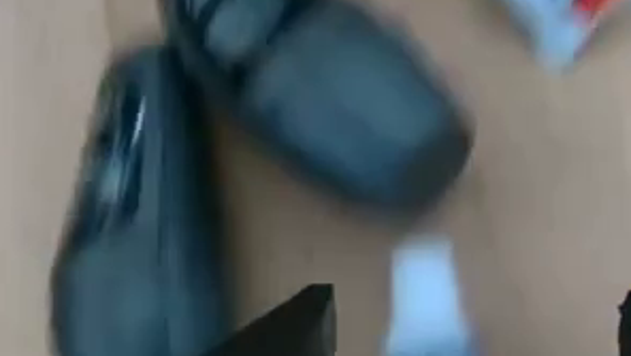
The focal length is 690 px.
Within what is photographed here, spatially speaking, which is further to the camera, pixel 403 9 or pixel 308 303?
pixel 403 9

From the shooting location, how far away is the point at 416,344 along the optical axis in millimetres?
149

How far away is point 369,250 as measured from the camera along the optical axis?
7.30 inches

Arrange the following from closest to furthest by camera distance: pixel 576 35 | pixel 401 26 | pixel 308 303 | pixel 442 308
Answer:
1. pixel 308 303
2. pixel 442 308
3. pixel 576 35
4. pixel 401 26

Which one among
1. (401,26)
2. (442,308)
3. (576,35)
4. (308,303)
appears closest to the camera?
(308,303)

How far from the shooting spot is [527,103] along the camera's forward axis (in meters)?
0.182

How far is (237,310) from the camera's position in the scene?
7.65 inches

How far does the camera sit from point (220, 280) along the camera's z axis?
0.565ft

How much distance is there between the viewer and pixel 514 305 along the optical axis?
0.553 feet

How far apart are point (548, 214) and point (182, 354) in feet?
0.313

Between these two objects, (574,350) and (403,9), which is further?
(403,9)

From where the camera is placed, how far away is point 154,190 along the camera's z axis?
170 millimetres

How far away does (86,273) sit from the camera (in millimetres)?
162

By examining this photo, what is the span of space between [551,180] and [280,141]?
71 millimetres

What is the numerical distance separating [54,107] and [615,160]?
0.173 m

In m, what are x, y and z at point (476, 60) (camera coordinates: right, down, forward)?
(0.046, -0.033, 0.190)

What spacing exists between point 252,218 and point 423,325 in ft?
0.223

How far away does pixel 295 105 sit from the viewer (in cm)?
15.8

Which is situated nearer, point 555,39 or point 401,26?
point 555,39

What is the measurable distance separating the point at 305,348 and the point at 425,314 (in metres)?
0.071

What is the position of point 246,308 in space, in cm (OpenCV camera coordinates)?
(-1.8, 3.6, 19.2)

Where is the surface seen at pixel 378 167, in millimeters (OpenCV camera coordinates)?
(14, -2, 151)
